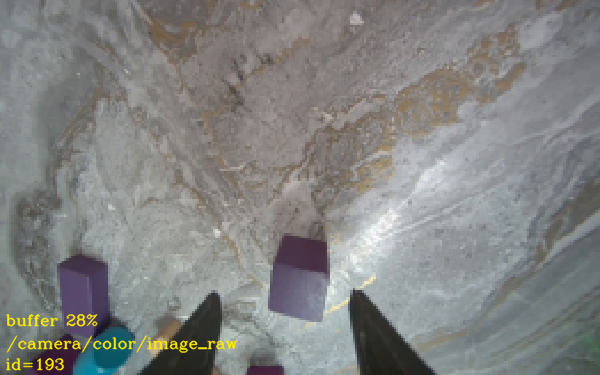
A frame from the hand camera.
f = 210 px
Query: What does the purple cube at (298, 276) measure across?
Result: About 0.030 meters.
